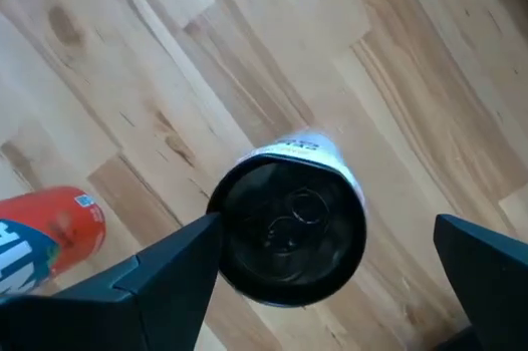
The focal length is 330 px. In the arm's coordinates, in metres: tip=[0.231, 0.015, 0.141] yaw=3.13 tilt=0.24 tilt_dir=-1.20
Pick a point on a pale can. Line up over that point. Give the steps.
Pale can: at (291, 216)
Where the gripper would land: (336, 219)
Error right in the picture ≈ -0.017 m
Error up in the picture ≈ 0.001 m
Picture right, in the arm's axes = (cos(yaw), sin(yaw)) = (cos(3.13), sin(3.13)) = (-1.000, 0.012)
Picture up, in the arm's axes = (-sin(yaw), cos(yaw)) = (-0.012, -1.000)
Move = error right × picture right + error up × picture up = -0.017 × (-1.000, 0.012) + 0.001 × (-0.012, -1.000) = (0.017, -0.001) m
Target = tip + move = (0.231, 0.015) + (0.017, -0.001) = (0.248, 0.014) m
Distance to move = √(0.017² + (-0.001)²) = 0.017 m
Lined up before the move (within 0.02 m)? 0.017 < 0.02, so yes
